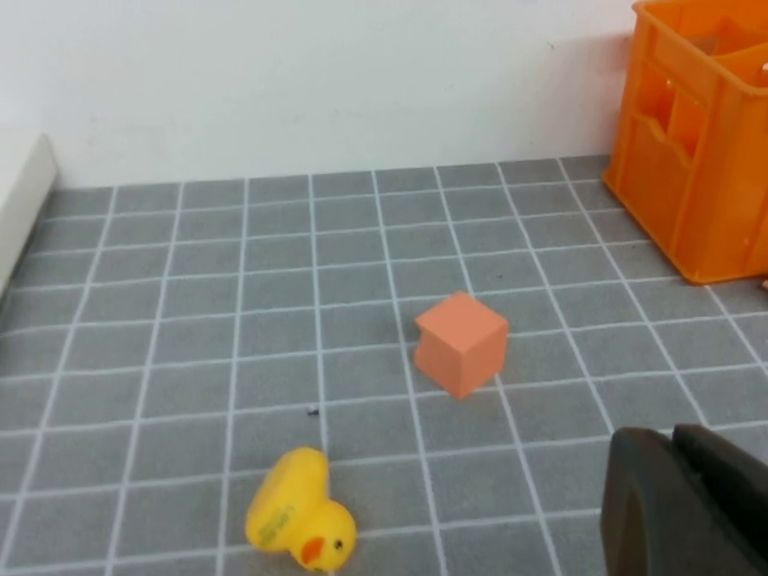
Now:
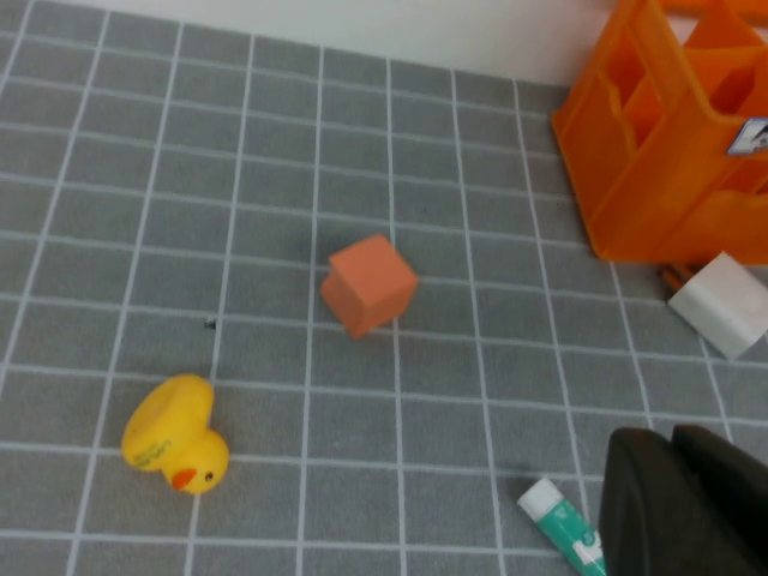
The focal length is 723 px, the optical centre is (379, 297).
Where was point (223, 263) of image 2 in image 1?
[316, 357]
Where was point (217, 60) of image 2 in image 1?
[282, 199]
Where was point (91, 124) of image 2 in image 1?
[179, 269]
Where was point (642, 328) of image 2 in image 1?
[761, 338]
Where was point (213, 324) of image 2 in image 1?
[316, 412]
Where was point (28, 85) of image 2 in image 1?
[119, 251]
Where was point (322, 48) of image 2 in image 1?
[373, 171]
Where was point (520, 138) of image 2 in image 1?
[578, 201]
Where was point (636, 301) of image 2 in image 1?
[746, 316]
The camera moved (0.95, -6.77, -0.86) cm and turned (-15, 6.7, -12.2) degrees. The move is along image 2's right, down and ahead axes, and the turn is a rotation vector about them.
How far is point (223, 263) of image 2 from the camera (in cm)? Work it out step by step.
Same point in image 1: (316, 357)
Lens distortion: small
Without the rotation = (316, 357) rotated by (15, -6.7, 12.2) degrees = (237, 142)
Parallax in y = 142 − 263 = -121 px
Pixels from centre = 142 − 297 = -155 px
Depth = (focal length × move down − pixels from centre × move ahead) ÷ parallax = (723 × (-6.77) − (-155) × (-0.86)) ÷ (-121) = (-4894.71 − 133.3) ÷ (-121) = -5028.01 ÷ (-121) = 41.6 cm
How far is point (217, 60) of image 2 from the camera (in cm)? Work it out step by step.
Same point in image 1: (282, 199)
Lens distortion: small
Without the rotation = (282, 199) rotated by (15, -6.7, 12.2) degrees = (230, -40)
Parallax in y = -40 − 60 = -100 px
Pixels from centre = -40 − 297 = -337 px
Depth = (focal length × move down − pixels from centre × move ahead) ÷ parallax = (723 × (-6.77) − (-337) × (-0.86)) ÷ (-100) = (-4894.71 − 289.82) ÷ (-100) = -5184.53 ÷ (-100) = 51.8 cm
